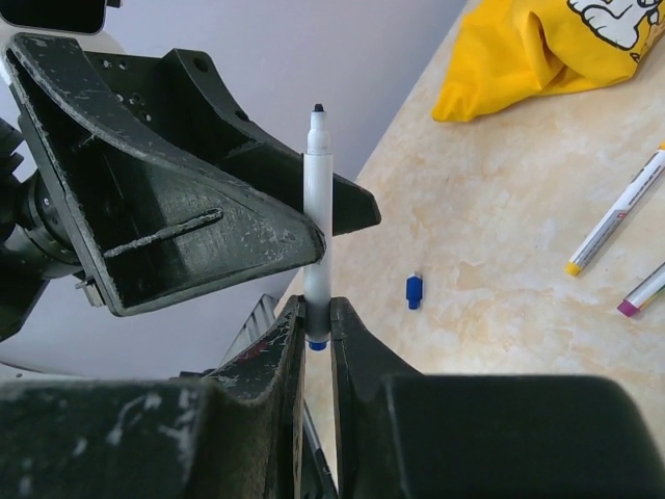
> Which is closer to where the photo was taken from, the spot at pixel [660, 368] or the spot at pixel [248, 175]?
spot at pixel [248, 175]
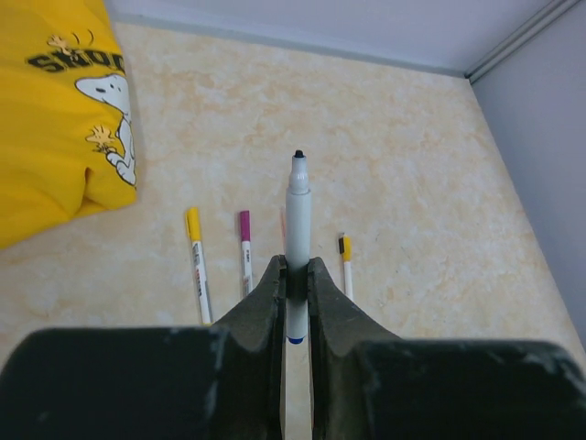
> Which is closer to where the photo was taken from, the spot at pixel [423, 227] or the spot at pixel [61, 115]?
spot at pixel [61, 115]
